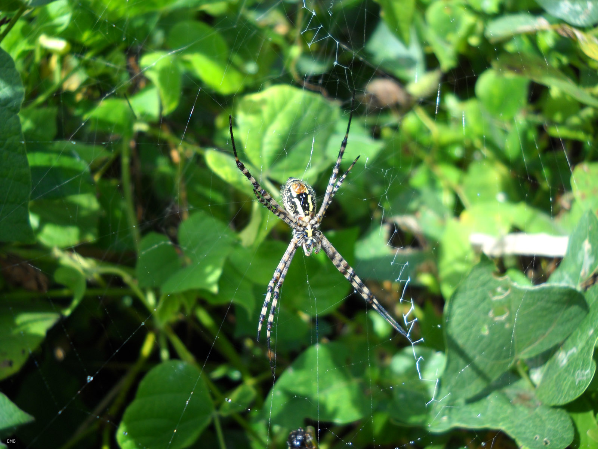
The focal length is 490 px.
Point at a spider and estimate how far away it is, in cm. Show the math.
Pixel: (305, 233)
Edges: (228, 116), (274, 372)
Apparent span = sqrt((274 - 228)^2 + (372 - 116)^2) = 260 px
True span ≈ 7.9 cm
Depth = focal length * true span / apparent span = 490 * 7.9 / 260 = 14.9 cm
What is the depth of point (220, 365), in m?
0.146
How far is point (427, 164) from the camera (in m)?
0.169
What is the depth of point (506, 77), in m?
0.152
